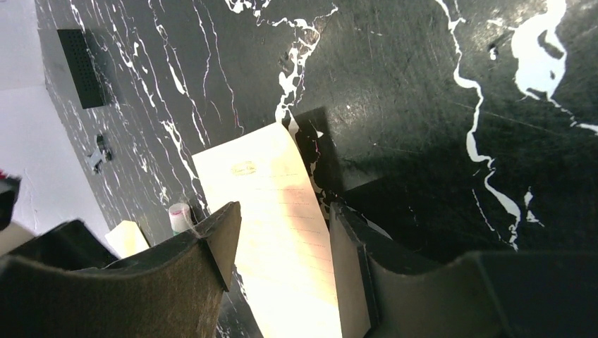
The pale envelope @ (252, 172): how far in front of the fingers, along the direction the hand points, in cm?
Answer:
approx. 4.0cm
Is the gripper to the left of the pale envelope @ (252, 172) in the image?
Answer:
no
